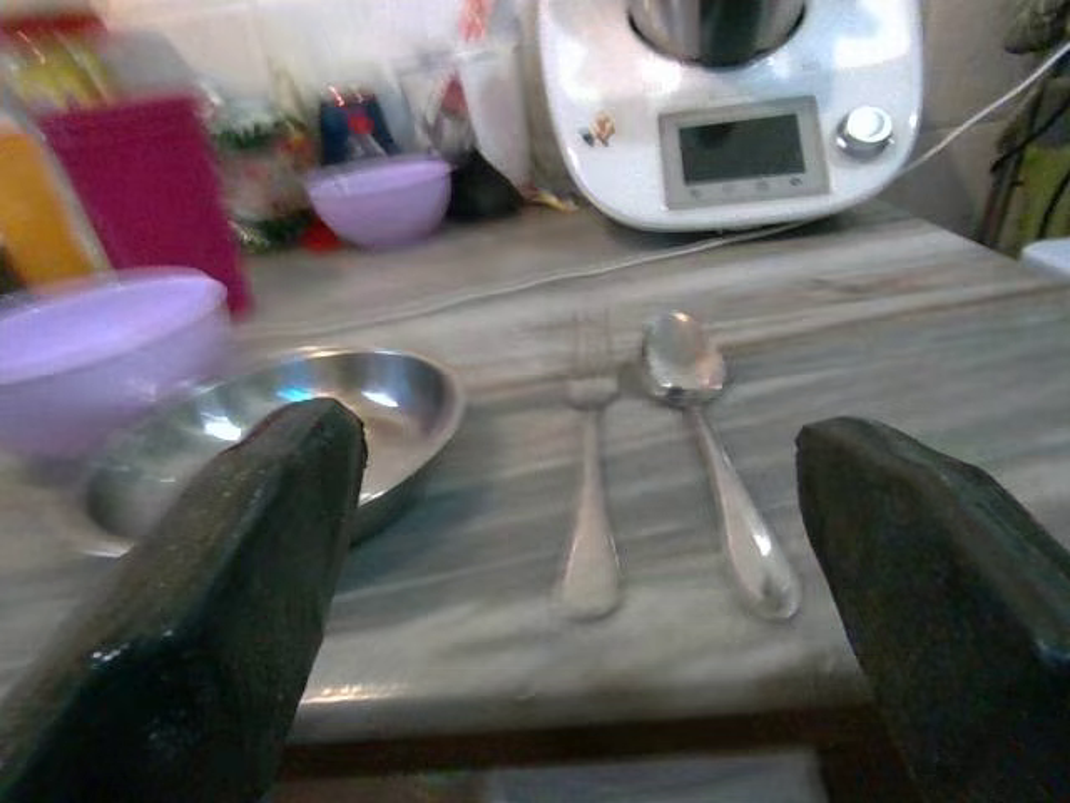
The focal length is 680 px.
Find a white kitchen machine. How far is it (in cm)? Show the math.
Pixel: (736, 101)
Edge pixels: (550, 116), (920, 116)
Size in the image = 920 - 550 = 370 px
Physical size ≈ 28.3 cm
Depth = focal length · physical size / size in the image = 680 · 28.3 / 370 = 52.0 cm
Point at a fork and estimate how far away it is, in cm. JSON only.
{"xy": [589, 504], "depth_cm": 26.3}
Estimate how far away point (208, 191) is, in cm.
48.6
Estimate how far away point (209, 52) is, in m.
0.761
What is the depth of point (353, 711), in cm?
20.0
